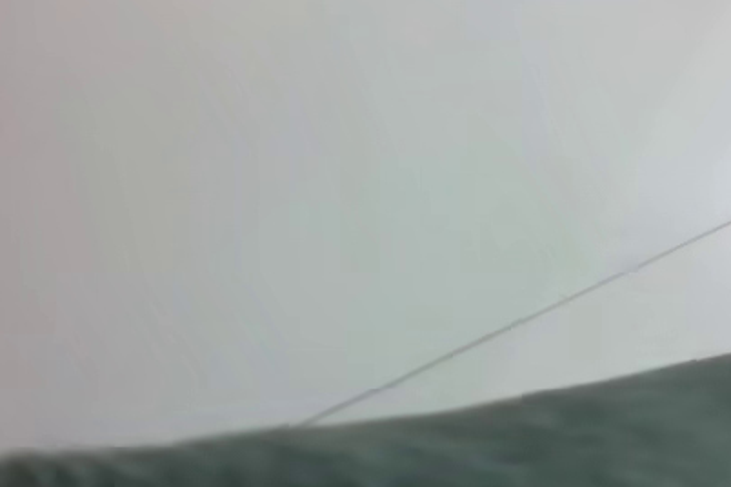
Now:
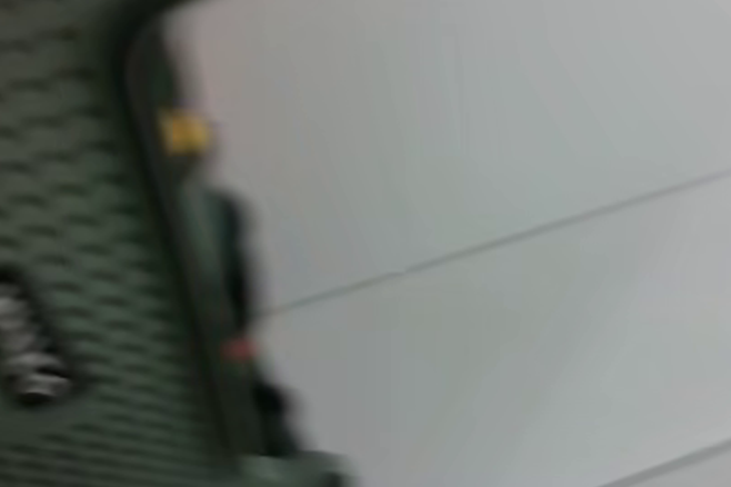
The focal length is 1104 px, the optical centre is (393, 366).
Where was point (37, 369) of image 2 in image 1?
out of view
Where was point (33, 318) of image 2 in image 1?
out of view
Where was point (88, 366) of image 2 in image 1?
out of view
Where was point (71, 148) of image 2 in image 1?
out of view
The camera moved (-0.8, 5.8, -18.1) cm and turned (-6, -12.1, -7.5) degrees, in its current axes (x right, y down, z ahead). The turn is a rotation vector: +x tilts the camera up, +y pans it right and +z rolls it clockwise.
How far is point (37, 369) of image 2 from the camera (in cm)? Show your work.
In image 1: out of view, so can't triangulate
Depth ~ 30.8 cm
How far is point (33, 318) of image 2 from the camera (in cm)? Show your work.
In image 1: out of view, so can't triangulate
Depth ~ 29.5 cm
